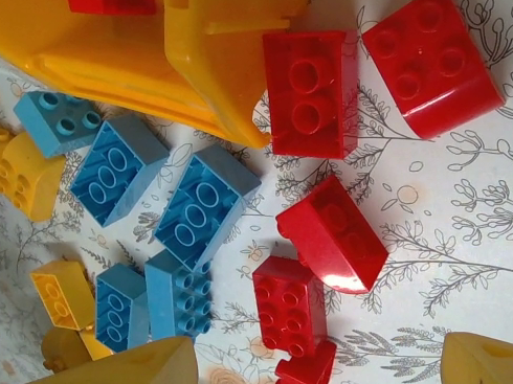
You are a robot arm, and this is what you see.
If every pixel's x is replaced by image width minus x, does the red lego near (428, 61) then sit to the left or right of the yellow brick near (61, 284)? left
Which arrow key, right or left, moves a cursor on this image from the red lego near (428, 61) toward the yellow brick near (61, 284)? left
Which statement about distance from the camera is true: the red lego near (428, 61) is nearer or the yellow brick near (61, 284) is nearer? the red lego is nearer
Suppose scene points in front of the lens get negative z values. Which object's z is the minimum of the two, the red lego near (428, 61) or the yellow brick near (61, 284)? the yellow brick
